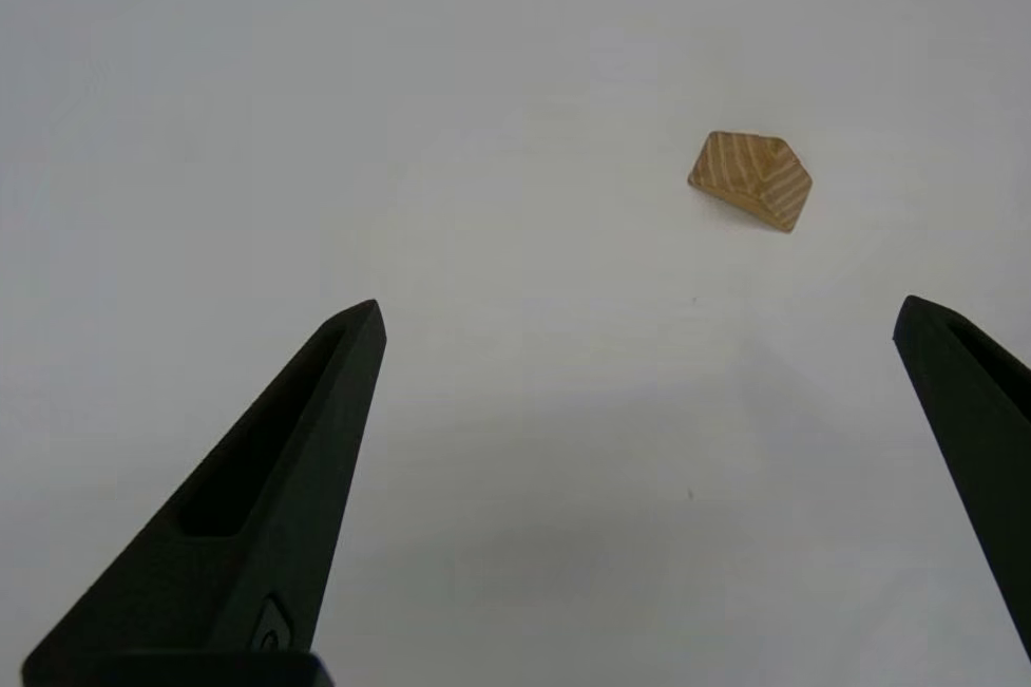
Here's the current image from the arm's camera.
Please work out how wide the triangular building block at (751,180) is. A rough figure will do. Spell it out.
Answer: three centimetres
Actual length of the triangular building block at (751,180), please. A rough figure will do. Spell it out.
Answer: five centimetres
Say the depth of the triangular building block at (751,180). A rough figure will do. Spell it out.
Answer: twenty-seven centimetres
